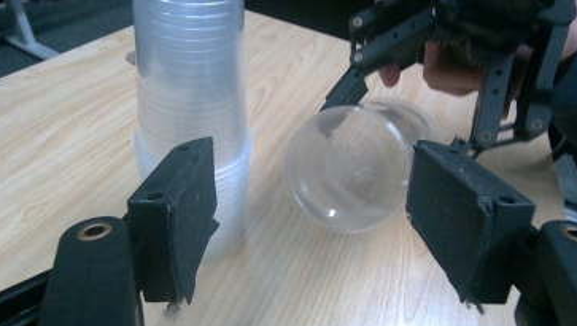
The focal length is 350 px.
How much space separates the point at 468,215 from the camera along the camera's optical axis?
77 mm

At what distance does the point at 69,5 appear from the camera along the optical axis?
1.93 m

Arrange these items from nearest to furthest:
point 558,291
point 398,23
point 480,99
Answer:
1. point 558,291
2. point 480,99
3. point 398,23

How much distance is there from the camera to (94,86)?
392mm

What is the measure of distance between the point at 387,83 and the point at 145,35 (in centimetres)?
14.4

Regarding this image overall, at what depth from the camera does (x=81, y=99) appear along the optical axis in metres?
0.37

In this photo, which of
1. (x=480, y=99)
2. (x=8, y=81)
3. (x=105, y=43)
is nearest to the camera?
(x=480, y=99)

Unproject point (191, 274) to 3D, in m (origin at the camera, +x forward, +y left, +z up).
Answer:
(0.083, 0.023, -0.027)

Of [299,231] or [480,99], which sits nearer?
[480,99]

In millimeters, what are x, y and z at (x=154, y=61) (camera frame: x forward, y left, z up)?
(158, 62, 47)

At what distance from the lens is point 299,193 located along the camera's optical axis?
141 mm

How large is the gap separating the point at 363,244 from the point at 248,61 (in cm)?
31.6

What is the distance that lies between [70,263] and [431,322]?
0.25 m

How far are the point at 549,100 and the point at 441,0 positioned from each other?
0.07m

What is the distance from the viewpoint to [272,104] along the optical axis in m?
0.41

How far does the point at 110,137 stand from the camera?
33.3 cm

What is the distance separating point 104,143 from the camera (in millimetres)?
326

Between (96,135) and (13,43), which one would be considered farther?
(13,43)

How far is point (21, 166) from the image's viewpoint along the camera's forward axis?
29.3 centimetres

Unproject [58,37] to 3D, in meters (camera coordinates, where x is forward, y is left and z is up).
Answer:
(1.632, 1.124, 0.613)

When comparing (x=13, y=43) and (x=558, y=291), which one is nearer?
(x=558, y=291)

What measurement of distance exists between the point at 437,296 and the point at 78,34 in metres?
1.99

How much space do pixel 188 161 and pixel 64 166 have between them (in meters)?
0.27
